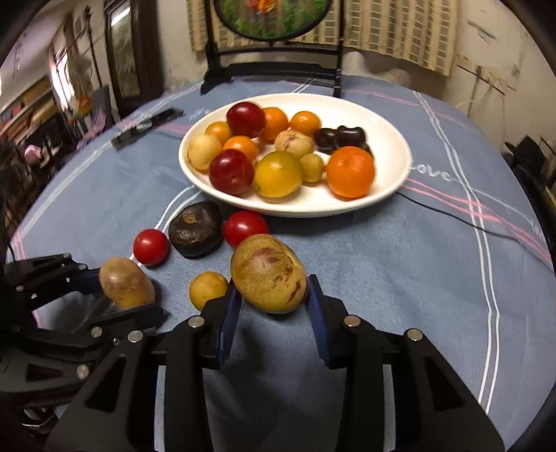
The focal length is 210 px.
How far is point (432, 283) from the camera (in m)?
0.126
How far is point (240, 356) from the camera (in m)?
0.109
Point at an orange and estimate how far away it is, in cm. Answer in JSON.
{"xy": [350, 168], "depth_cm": 15.7}
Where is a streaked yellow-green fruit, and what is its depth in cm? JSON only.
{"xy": [269, 275], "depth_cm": 9.3}
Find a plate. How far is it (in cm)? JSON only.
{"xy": [389, 145], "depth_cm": 21.2}
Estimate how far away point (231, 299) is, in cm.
9.6
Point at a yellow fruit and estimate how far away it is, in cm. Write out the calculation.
Position in the image: (278, 173)
Opposite edges: (255, 171), (302, 178)
Apparent span = √((302 − 255)² + (178 − 171)²) = 48 px
Real span ≈ 3.8 cm
Distance = focal length × real span ÷ apparent span = 210 × 3.8 ÷ 48 = 16.6 cm
